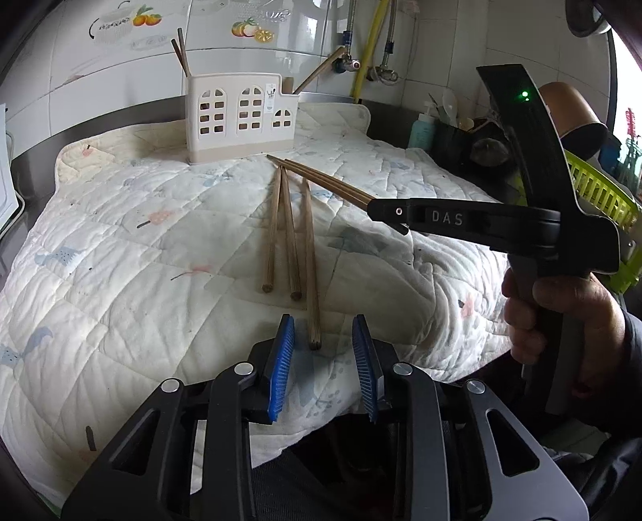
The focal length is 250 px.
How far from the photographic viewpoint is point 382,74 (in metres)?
0.53

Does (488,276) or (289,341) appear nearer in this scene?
(289,341)

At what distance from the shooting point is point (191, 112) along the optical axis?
0.906ft

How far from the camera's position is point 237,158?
35.5 cm

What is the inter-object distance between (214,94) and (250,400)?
377mm

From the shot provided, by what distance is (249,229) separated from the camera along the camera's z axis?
0.20 metres

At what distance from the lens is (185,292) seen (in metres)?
0.14

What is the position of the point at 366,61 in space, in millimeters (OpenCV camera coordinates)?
(115, -536, 505)

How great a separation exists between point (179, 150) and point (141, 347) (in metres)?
0.42

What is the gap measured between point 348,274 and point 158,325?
12.6cm

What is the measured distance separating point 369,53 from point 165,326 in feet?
2.40

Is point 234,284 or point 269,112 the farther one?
point 269,112

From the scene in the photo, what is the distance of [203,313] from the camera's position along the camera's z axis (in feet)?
0.42

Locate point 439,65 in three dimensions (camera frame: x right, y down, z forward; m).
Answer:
(0.343, -0.579, 0.504)

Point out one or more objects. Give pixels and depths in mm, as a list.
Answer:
- quilted mat (120,256): 148 mm
- white utensil holder (241,116): 320 mm

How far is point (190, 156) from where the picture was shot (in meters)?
0.32

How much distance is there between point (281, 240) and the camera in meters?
0.19

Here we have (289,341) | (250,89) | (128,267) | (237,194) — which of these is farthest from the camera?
(250,89)
